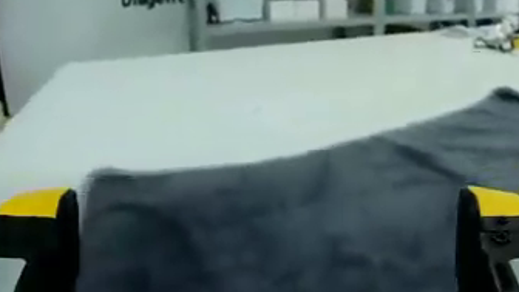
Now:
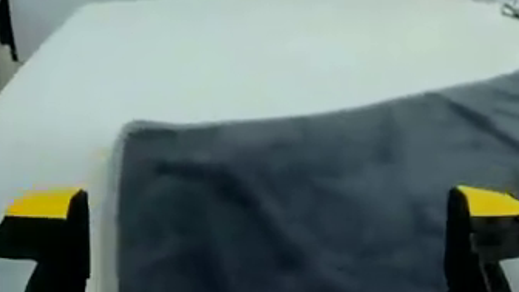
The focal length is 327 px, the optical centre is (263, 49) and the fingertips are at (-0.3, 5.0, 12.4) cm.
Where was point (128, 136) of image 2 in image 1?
[95, 181]
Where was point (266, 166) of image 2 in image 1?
[206, 205]
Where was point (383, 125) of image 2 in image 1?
[323, 168]
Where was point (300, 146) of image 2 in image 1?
[240, 188]
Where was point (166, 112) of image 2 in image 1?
[131, 160]
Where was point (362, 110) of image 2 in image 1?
[301, 156]
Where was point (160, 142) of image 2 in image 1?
[121, 186]
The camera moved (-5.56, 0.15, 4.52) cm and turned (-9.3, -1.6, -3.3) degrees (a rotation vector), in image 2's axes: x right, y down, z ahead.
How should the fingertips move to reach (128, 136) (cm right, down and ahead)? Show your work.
In image 1: (95, 181)
Lens distortion: too large to triangulate
Depth ~ 27.8 cm
Right of the camera ~ -12.5 cm
Down from the camera ~ 8.1 cm
From the fingertips = (right, down, depth) - fingertips = (-12.5, 8.1, 27.8) - (-0.3, 5.0, 12.4) = (-12.2, 3.1, 15.4) cm
Between the fingers? no
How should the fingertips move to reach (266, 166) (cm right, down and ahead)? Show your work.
In image 1: (206, 205)
Lens distortion: too large to triangulate
Depth ~ 26.2 cm
Right of the camera ~ 0.3 cm
Down from the camera ~ 9.7 cm
From the fingertips = (right, down, depth) - fingertips = (0.3, 9.7, 26.2) - (-0.3, 5.0, 12.4) = (0.6, 4.7, 13.8) cm
Between the fingers? no
